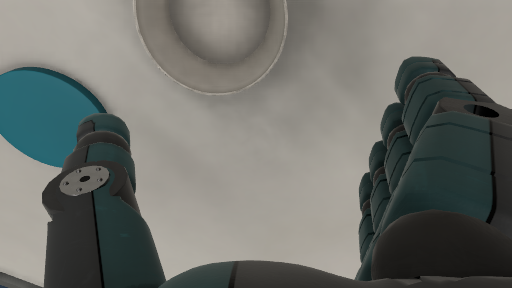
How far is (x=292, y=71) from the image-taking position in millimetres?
238

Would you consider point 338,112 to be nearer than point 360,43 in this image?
No

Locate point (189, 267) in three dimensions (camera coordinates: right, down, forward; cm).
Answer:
(-10.5, 19.5, 41.1)

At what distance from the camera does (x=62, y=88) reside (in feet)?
0.771

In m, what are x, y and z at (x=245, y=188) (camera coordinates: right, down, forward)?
(-0.013, 0.054, 0.318)

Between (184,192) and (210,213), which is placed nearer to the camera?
(184,192)

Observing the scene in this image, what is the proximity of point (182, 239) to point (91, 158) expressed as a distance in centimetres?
28.2

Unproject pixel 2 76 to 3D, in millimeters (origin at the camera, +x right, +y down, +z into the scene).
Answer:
(-222, -59, 229)

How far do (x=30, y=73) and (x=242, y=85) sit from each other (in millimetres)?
189

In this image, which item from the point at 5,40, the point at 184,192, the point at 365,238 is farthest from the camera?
the point at 184,192

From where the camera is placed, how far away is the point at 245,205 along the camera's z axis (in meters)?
0.335

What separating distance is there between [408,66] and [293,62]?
0.365 ft

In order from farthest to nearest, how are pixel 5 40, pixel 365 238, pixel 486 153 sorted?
pixel 5 40 → pixel 365 238 → pixel 486 153

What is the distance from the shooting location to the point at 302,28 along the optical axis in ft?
0.715

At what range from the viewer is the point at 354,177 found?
31.0 centimetres

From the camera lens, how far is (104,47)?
8.87 inches

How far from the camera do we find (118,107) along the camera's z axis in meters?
0.257

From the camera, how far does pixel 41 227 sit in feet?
1.167

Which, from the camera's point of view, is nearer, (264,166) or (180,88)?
(180,88)

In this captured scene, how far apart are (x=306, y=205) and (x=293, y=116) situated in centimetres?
13.2

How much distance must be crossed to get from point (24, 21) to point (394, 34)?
0.307 m

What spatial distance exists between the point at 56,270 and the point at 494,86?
345 millimetres

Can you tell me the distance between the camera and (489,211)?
0.161 ft
